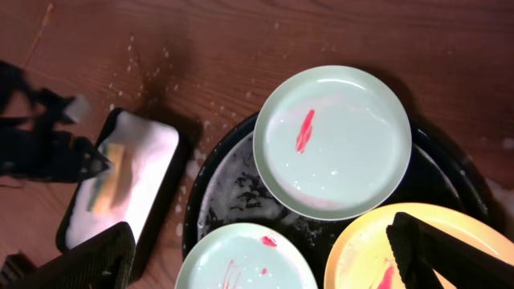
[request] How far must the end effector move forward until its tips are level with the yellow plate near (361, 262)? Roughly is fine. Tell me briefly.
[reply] Still 5 inches.
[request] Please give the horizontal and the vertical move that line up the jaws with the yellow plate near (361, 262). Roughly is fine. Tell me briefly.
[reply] Roughly 5 inches to the right and 6 inches down.
